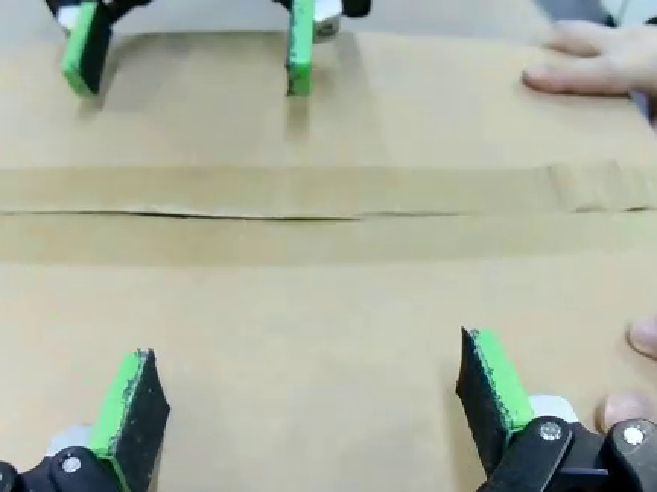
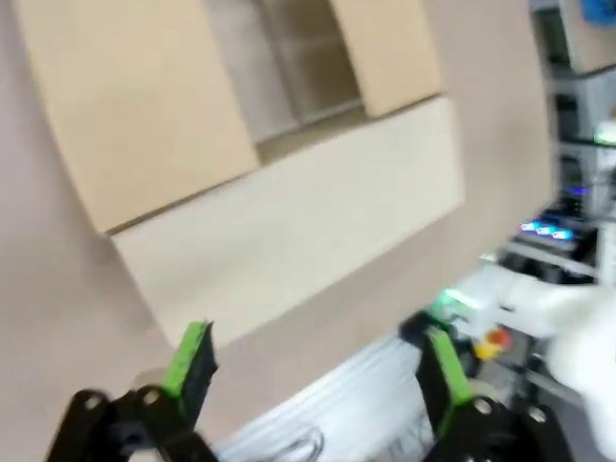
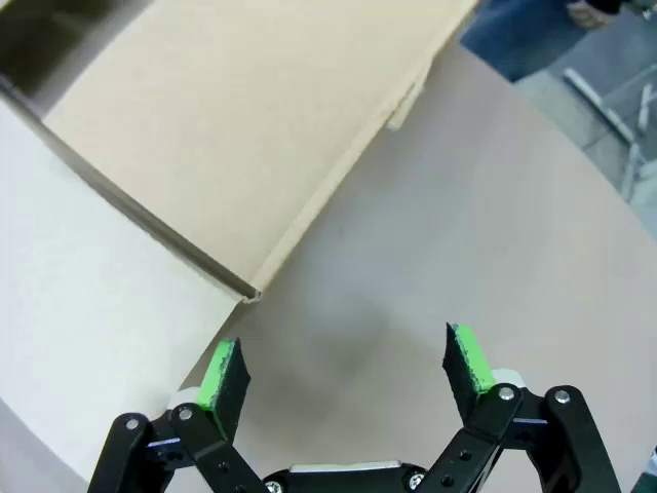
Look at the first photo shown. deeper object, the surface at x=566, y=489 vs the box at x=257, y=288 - the box at x=257, y=288
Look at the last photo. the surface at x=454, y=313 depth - 23.6 cm
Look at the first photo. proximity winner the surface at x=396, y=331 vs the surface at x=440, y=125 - the surface at x=396, y=331
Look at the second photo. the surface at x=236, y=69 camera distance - 37.0 cm
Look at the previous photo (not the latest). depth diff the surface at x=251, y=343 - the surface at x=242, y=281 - 13.6 cm
